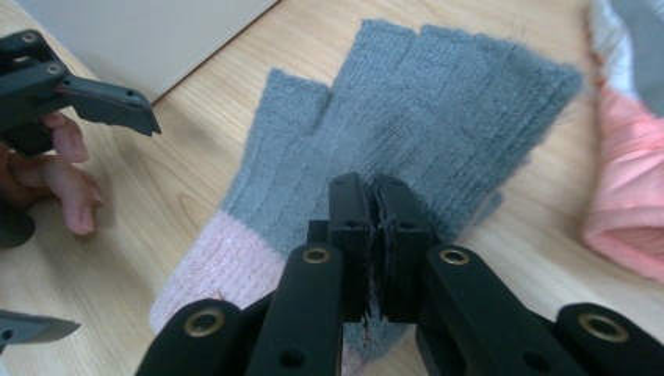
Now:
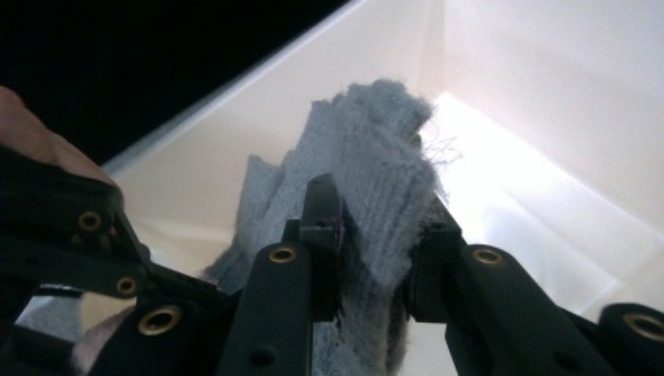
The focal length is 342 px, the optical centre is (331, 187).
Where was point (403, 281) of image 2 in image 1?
on the gripper
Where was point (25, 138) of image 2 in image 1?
moved
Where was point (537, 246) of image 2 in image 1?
out of view
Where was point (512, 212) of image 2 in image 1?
out of view
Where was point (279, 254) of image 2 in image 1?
on the gripper
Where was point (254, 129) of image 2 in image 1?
out of view
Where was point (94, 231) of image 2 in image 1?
moved
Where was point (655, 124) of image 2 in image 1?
out of view
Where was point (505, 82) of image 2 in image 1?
out of view
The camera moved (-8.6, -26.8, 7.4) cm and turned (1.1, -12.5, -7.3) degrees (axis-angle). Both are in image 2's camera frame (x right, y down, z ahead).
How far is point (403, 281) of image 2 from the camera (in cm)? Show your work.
Match in image 1: it moves with the camera, so can't triangulate
Estimated depth ≈ 8.0 cm
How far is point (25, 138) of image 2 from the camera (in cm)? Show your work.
Match in image 1: it moved, so can't triangulate
Estimated depth ≈ 9.0 cm
